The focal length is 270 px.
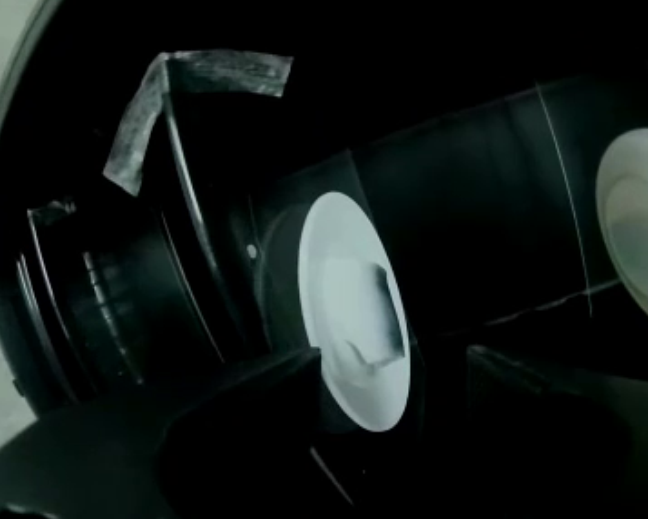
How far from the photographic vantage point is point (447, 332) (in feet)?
1.020

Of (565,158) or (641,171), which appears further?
(565,158)

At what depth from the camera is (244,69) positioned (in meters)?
0.106

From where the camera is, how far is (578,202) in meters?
0.200

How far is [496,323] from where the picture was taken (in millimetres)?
281

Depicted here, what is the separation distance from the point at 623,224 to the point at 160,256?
0.444 metres

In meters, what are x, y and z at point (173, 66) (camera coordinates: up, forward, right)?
(0.070, 0.088, -0.062)

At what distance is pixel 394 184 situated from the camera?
0.282 metres

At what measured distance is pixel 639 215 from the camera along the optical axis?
0.110 m

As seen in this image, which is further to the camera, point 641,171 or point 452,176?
point 452,176

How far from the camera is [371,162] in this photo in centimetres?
28.5

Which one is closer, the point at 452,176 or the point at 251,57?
the point at 251,57

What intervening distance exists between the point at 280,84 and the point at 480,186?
222mm

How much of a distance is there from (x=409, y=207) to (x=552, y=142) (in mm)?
169

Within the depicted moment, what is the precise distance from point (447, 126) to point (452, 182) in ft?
0.198

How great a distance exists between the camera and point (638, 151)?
0.094 meters

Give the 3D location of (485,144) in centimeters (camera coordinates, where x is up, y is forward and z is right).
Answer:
(11.6, 22.7, 16.0)
